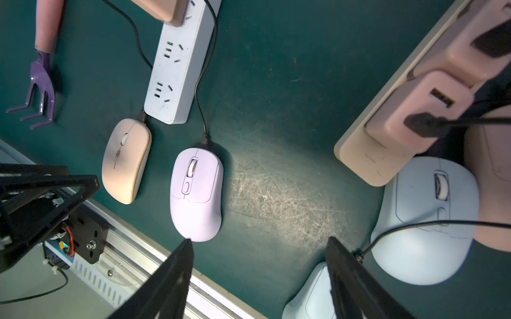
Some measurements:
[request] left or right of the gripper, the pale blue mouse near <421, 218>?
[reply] Right.
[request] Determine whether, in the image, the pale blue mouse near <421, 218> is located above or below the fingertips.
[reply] Above.
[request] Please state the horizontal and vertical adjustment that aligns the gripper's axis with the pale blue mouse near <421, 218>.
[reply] 0.126 meters right, 0.020 meters down.
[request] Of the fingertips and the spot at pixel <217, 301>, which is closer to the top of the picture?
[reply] The fingertips.
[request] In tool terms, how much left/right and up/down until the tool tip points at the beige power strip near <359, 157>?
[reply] 0.084 meters right, 0.013 meters up.
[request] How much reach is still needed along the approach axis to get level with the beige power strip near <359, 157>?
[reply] 0.075 meters.
